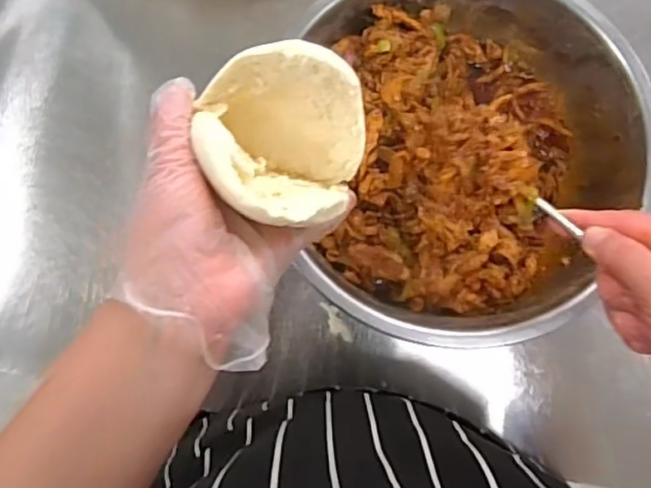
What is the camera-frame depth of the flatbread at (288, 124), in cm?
33.9
